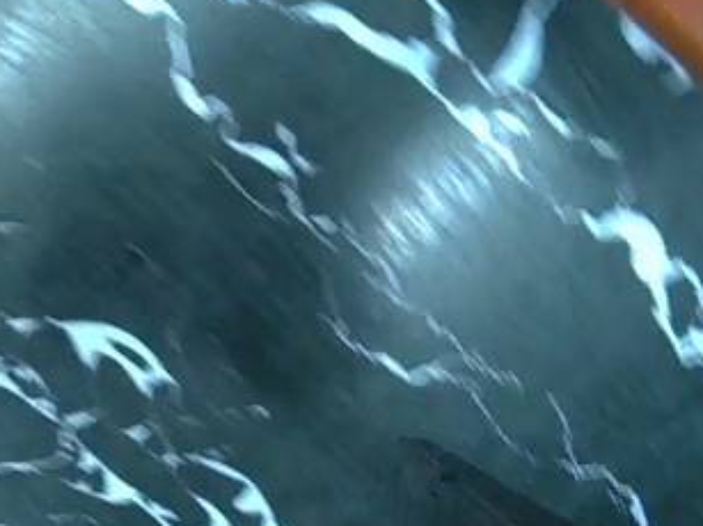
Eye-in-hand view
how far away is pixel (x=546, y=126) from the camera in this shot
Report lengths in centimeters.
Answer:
21.8 cm, roughly.
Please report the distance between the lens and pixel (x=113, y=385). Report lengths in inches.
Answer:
Its depth is about 8.7 in.
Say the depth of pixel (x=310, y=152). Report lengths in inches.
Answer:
Close to 8.4 in.
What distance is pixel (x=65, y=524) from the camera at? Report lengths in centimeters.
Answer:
It's about 22.7 cm away.
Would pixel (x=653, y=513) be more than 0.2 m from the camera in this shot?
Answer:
yep
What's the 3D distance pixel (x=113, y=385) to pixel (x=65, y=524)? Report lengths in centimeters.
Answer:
Around 3.9 cm, point to point.
